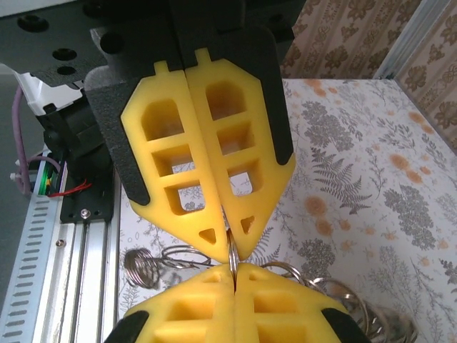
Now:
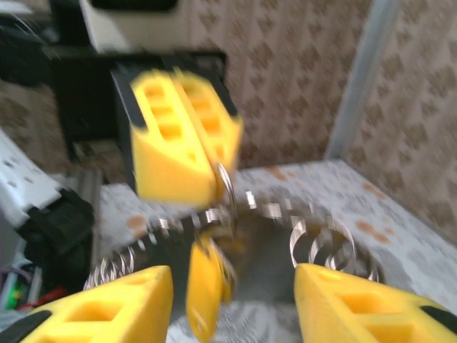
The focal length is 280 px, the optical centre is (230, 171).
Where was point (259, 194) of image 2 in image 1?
[293, 107]
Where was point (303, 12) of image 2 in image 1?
out of view
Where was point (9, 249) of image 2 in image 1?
[39, 137]
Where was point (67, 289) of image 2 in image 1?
[92, 182]
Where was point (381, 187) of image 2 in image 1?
[431, 119]
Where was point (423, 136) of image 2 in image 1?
out of view
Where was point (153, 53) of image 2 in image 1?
moved
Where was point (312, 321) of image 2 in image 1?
on the gripper
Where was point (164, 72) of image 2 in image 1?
moved
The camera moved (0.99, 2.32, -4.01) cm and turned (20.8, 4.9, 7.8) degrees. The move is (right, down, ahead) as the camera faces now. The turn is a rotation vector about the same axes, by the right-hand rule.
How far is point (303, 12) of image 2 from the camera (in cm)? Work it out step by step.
Match in image 1: out of view, so can't triangulate
Estimated depth ~ 67.6 cm
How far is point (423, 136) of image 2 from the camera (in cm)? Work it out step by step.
Match in image 1: out of view, so can't triangulate
Estimated depth ~ 67.8 cm
